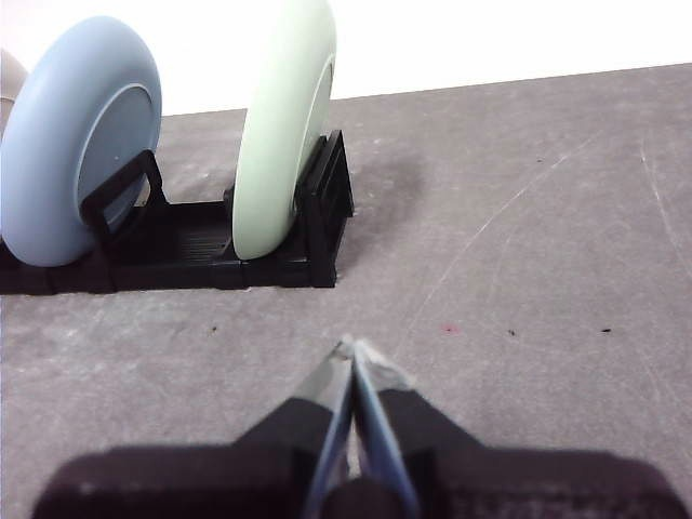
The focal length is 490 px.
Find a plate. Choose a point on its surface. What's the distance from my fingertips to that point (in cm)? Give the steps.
Where the fingertips would meet: at (354, 352), depth ≈ 13.4 cm
Plate: at (84, 116), depth ≈ 31.8 cm
Ahead = object depth - fingertip depth = 31.8 - 13.4 = 18.4 cm
Right of the fingertips ≈ -17.5 cm
Down from the fingertips ≈ -11.8 cm
Distance = sqrt(ahead^2 + right^2 + down^2) = sqrt(18.4^2 + (-17.5)^2 + (-11.8)^2) = 28.0 cm
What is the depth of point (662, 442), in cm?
22.5
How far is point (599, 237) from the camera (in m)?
0.363
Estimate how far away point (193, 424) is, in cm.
27.0
